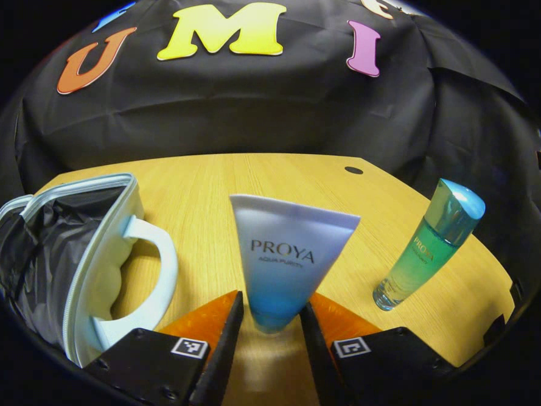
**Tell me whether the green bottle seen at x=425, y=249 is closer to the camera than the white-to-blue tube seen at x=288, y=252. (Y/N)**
N.

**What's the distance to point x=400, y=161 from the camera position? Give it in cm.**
It's 63.7 cm away.

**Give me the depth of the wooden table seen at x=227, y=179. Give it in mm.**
Roughly 369 mm from the viewpoint.

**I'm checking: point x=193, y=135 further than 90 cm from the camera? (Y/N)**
N.

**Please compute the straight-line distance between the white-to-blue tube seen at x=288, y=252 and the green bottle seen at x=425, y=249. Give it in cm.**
approx 10.2 cm

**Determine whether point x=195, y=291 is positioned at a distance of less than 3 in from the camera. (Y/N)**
N.

